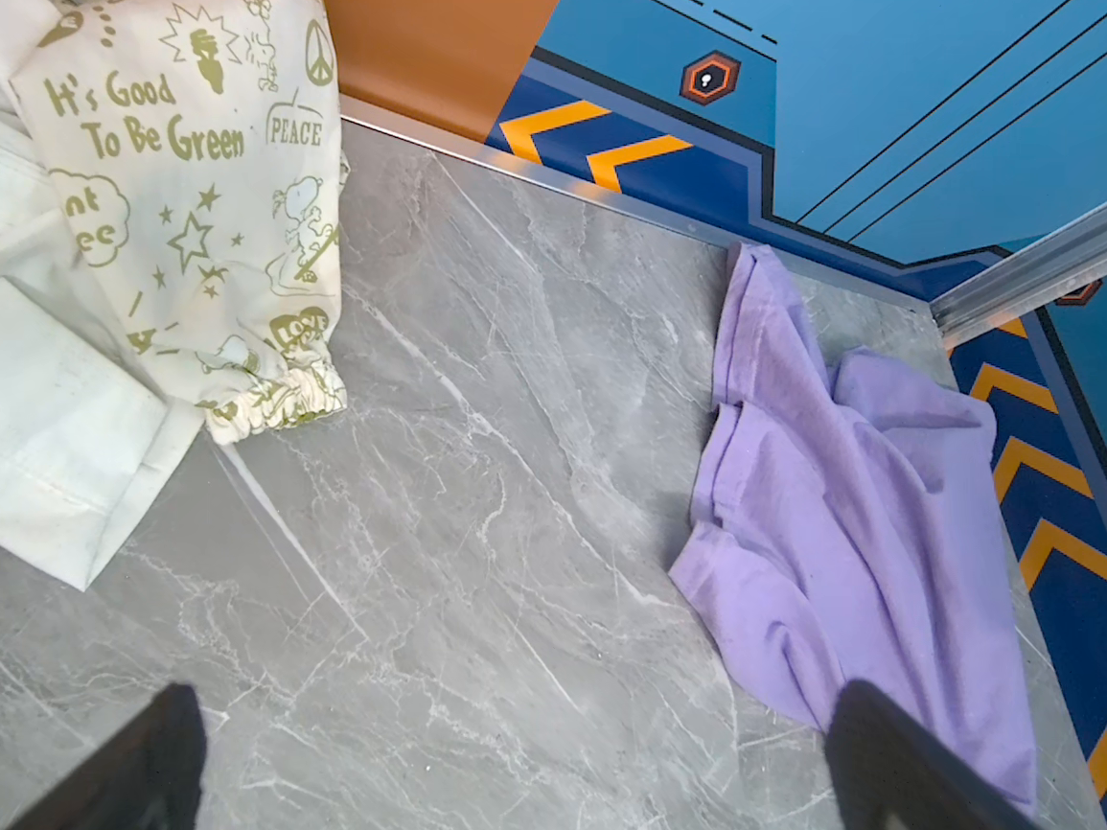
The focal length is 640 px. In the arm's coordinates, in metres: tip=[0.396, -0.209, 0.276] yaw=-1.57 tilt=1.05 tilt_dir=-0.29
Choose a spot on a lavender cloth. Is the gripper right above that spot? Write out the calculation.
Lavender cloth: at (842, 568)
Where the gripper would land: (264, 742)
Gap right in the image ≈ 0.367 m
Gap up in the image ≈ 0.099 m
Image right, in the arm's axes = (cos(yaw), sin(yaw)) = (cos(-1.57), sin(-1.57)) = (0.001, -1.000)
Image up, in the arm's axes = (-sin(yaw), cos(yaw)) = (1.000, 0.001)
Move = gap right × image right + gap up × image up = 0.367 × (0.001, -1.000) + 0.099 × (1.000, 0.001) = (0.099, -0.367) m
New position = tip + move = (0.396, -0.209) + (0.099, -0.367) = (0.495, -0.576) m
Distance to move = √(0.099² + (-0.367)²) = 0.380 m
Lined up (within 0.02 m)? 0.380 ≥ 0.02, so no
